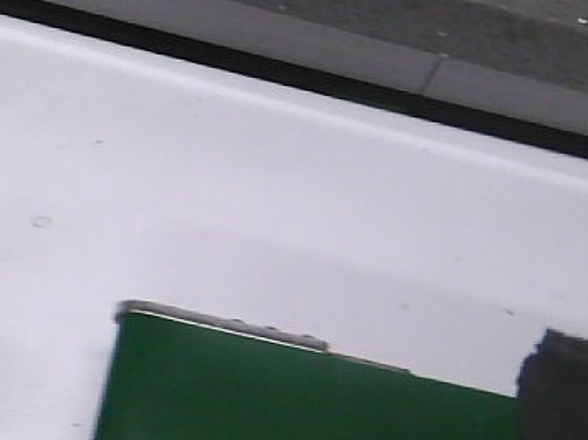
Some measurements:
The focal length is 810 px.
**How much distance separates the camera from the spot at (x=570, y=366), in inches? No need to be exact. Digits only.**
4

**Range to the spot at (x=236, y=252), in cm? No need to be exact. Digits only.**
39

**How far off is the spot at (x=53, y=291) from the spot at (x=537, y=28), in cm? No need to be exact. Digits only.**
25

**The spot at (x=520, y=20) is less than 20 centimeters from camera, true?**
No.

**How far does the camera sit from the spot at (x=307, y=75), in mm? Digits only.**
454

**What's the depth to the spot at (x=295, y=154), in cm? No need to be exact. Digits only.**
43

